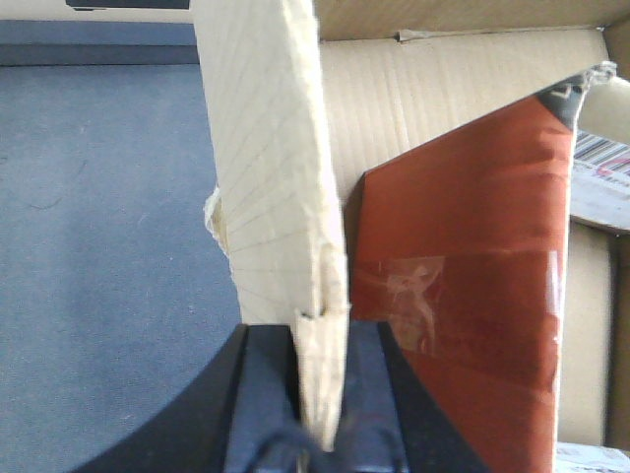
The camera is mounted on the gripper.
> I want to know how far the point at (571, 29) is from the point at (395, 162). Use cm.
19.8
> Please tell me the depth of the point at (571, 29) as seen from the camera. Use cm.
32.9
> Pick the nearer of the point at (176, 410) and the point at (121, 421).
point at (176, 410)
